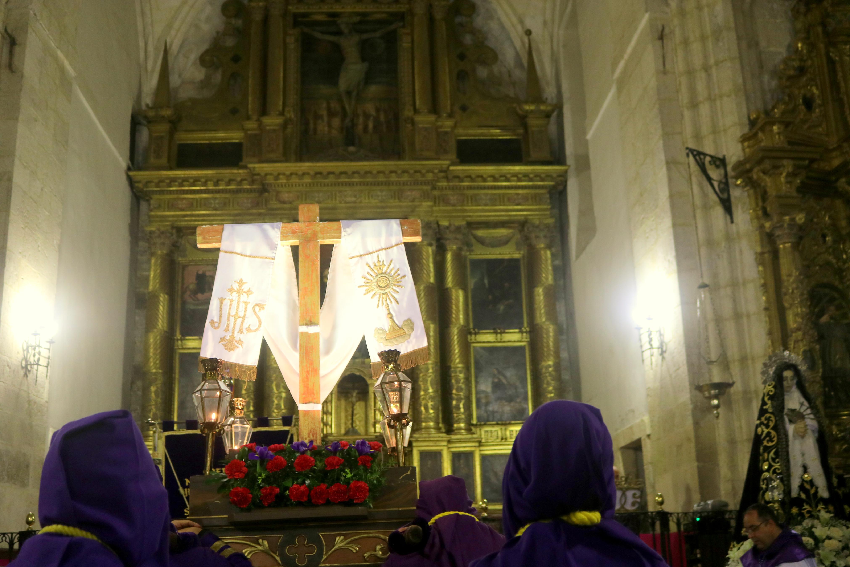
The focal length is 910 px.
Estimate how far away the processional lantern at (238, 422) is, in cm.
612.1
